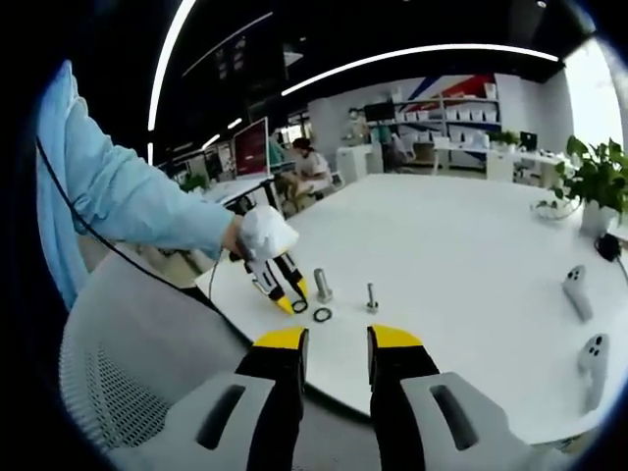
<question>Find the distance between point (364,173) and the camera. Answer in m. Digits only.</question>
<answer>4.09</answer>
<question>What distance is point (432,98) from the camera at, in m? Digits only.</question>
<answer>4.30</answer>
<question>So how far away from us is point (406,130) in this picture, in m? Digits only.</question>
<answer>5.14</answer>
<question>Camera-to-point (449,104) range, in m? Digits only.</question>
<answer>4.00</answer>
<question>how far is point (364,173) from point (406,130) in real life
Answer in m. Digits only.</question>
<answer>2.55</answer>
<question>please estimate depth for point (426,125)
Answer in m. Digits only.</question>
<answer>4.71</answer>
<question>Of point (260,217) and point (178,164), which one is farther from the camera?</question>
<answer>point (178,164)</answer>
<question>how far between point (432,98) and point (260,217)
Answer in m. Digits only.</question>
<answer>6.27</answer>
